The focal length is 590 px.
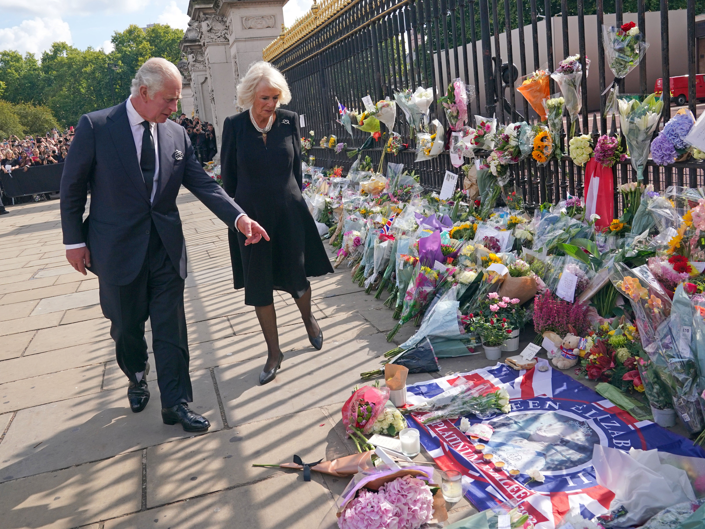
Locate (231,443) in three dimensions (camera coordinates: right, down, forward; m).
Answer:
(-0.62, 0.92, 3.04)

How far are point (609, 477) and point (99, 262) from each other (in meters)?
2.59

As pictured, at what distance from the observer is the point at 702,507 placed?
184 cm

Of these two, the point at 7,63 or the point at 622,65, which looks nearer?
the point at 622,65

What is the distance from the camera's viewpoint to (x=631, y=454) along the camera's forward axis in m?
2.21

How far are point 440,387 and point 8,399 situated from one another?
2.83 meters

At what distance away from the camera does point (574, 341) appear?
11.3 ft

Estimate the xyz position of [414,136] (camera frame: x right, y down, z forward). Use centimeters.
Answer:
(70, -146, 673)

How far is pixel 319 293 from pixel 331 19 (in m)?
5.26

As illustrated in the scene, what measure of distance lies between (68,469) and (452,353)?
228 cm

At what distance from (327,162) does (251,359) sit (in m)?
7.58

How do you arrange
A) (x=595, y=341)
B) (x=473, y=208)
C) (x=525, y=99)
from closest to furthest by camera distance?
1. (x=595, y=341)
2. (x=525, y=99)
3. (x=473, y=208)

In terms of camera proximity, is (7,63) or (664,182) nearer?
(664,182)

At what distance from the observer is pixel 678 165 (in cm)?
345

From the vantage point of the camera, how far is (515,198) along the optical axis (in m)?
5.01

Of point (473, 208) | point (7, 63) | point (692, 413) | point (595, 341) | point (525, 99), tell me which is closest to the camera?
point (692, 413)

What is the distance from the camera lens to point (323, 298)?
544 cm

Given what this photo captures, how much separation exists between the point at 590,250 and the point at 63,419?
3336 millimetres

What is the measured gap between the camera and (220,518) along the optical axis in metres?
2.45

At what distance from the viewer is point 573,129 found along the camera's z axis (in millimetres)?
4250

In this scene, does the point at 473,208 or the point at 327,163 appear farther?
the point at 327,163

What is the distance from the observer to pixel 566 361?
341cm

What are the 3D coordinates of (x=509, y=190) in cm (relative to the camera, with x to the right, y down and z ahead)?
(138, -65, 519)
